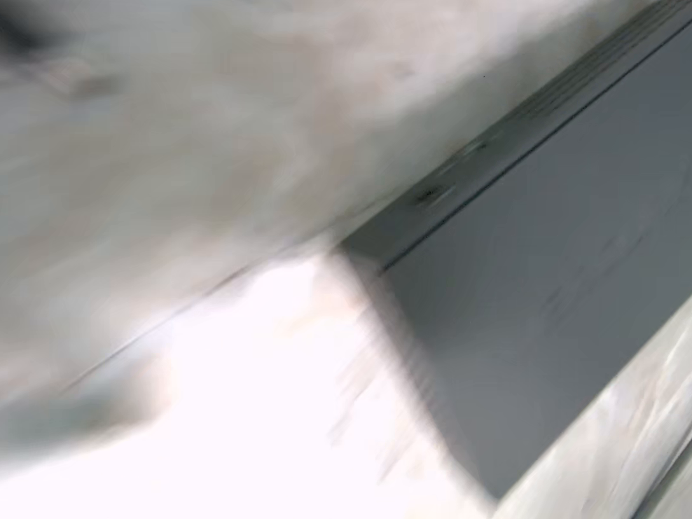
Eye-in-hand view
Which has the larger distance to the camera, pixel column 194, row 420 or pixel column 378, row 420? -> Pixel column 378, row 420.
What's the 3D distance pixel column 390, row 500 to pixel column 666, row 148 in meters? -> 0.156 m.
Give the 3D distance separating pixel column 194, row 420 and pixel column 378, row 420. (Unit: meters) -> 0.062 m.
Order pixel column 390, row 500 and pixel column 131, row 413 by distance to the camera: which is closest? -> Pixel column 131, row 413.
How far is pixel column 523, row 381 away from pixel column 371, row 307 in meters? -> 0.057 m.
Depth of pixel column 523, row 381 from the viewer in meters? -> 0.139 m.
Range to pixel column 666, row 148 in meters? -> 0.149 m.
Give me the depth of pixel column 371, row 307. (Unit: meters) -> 0.139 m.
